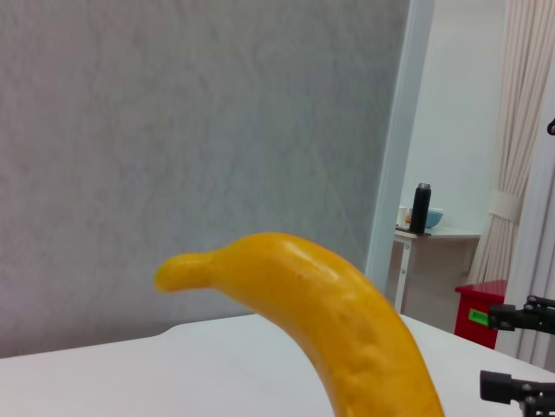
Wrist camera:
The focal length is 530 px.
Input: What depth would a depth sensor at the camera report for the side desk at [434, 235] in m? No need to be exact. Answer in JSON.
Output: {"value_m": 2.1}
Input: Give an estimate of the distance between the side desk at [434, 235] and the spot at [85, 155]. Give it in m. No need to be exact. Answer in JSON.
Output: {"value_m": 1.8}
Input: Kindly provide the distance between the spot at [20, 69] and the spot at [457, 59]. Give it in m. No need to be exact. Answer in JSON.
Output: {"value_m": 2.4}
Input: Along the viewing direction, how far away is the spot at [435, 280] in m? No need to be exact. Answer in JSON.
Output: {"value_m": 2.4}
Input: Checking: how far is the spot at [60, 173] from my camera right now in m? No need to be exact. Answer in JSON.
Output: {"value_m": 0.6}
